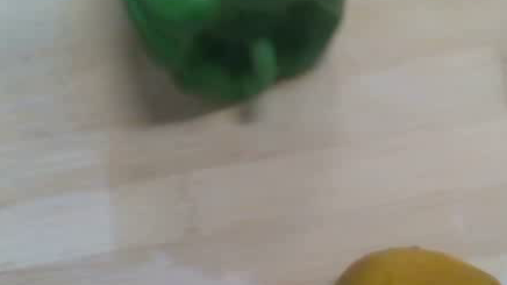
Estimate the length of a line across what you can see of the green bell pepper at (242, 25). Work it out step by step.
Real span ≈ 6.8 cm
Opposite edges: (133, 25), (338, 25)
Span in pixels = 338 - 133 = 205 px
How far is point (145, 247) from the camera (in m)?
0.254
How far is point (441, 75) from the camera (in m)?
0.250
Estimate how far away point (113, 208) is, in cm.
25.7
